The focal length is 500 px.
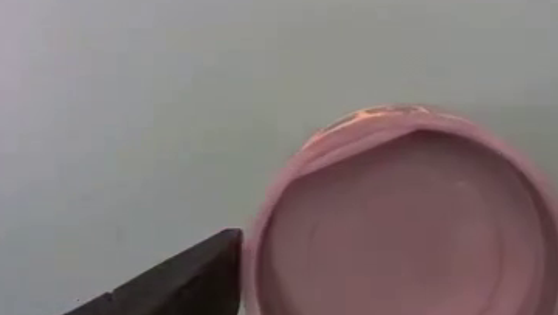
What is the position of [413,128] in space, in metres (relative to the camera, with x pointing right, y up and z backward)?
(0.027, 0.006, -0.099)

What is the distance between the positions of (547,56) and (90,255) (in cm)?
12.6

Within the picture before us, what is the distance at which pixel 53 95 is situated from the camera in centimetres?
13.0

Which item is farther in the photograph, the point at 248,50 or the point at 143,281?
the point at 248,50

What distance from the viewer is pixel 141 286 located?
8.0 centimetres

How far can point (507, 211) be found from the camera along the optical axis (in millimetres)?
102

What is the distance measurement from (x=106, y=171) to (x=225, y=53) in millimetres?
42

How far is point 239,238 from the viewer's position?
0.11 meters

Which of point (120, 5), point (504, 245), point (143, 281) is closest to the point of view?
point (143, 281)

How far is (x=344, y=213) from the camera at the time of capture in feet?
0.36

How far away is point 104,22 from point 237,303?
0.07 metres

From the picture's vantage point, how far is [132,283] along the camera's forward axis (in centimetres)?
8.2

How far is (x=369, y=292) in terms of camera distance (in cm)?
11.3

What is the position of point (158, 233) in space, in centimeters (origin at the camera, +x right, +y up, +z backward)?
(-3.0, -1.9, -13.4)

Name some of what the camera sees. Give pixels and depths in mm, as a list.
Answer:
- small round silver-topped metal can [409,266]: 111 mm
- green mat [89,64]: 128 mm

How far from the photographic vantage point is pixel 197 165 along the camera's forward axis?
13.0 cm

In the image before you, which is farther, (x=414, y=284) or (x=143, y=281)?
(x=414, y=284)
